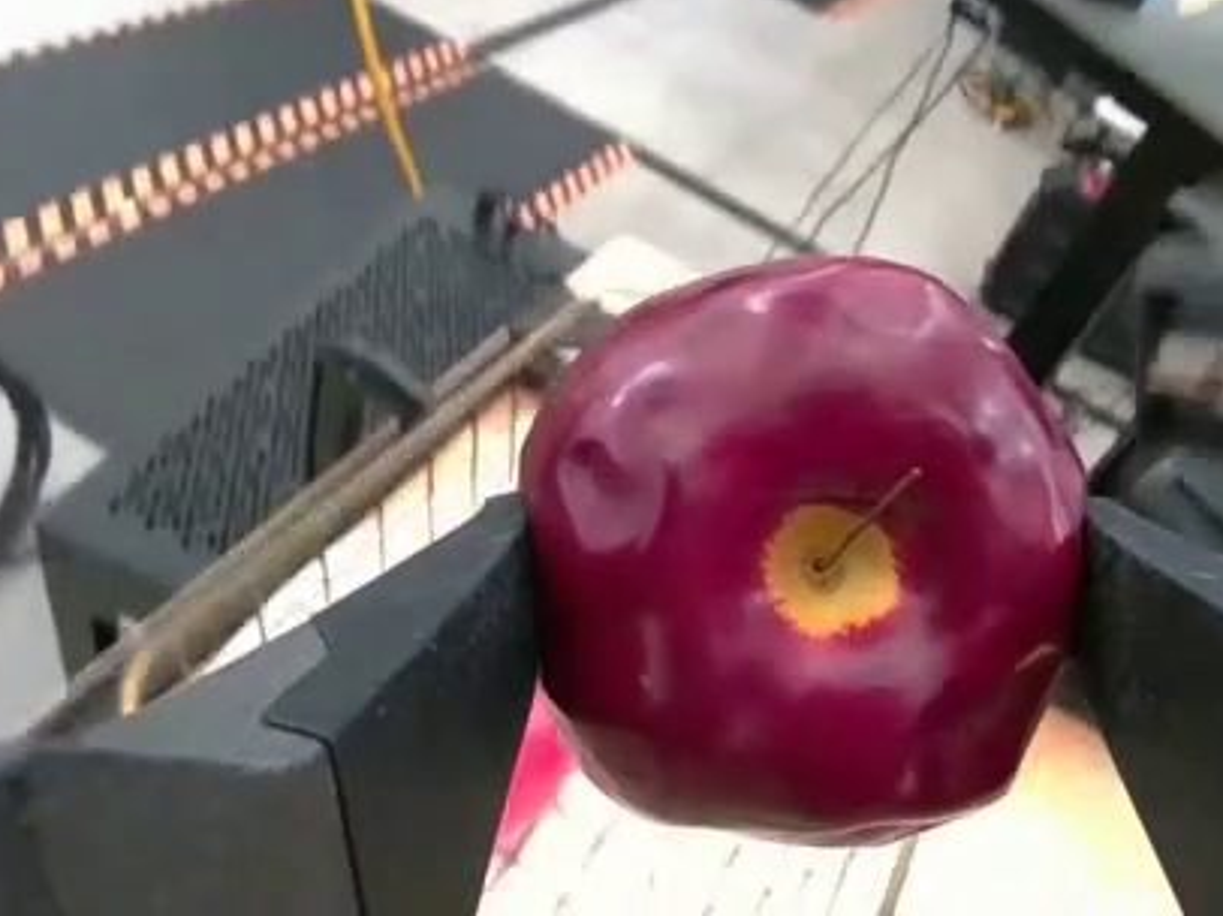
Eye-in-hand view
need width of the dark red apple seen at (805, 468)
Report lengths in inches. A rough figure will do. Approximately 2 in
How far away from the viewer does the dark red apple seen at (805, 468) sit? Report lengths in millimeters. Approximately 92 mm
